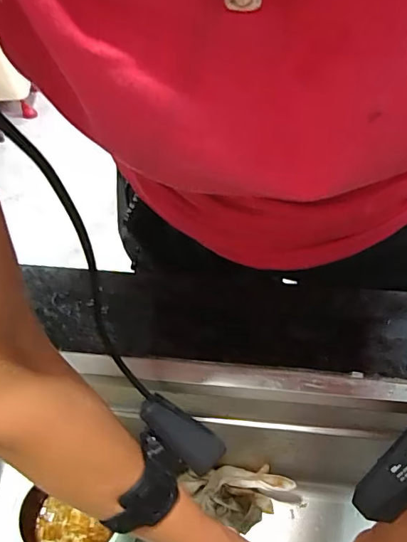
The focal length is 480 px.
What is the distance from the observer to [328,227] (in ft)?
1.183

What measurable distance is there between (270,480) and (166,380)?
0.176 meters

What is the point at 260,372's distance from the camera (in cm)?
38.2

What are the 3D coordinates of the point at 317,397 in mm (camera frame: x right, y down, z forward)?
(93, 105, 372)

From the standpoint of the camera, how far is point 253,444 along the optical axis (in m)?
0.502

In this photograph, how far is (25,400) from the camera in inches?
10.90

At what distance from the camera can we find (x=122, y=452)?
1.039ft

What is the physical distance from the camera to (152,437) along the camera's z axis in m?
0.344

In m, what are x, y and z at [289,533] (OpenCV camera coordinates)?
(0.095, 0.291, 0.470)

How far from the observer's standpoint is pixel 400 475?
0.264 meters

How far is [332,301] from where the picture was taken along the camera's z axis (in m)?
0.416

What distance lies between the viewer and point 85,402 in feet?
1.019

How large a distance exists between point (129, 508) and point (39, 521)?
24.6cm

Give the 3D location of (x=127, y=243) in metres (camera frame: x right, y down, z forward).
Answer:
(-0.081, -0.019, 0.571)
